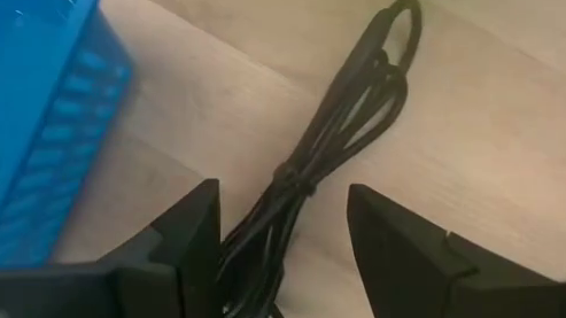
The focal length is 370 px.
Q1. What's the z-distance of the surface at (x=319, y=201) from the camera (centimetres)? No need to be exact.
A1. Approximately 13 centimetres

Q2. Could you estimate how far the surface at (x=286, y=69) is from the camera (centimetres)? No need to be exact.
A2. Approximately 13 centimetres

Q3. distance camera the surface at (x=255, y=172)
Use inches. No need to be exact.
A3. Approximately 5 inches

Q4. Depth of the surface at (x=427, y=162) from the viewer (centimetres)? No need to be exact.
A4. Approximately 13 centimetres

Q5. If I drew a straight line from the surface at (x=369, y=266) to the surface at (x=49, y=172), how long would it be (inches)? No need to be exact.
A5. Approximately 4 inches

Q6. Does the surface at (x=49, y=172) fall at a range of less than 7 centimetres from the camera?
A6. No

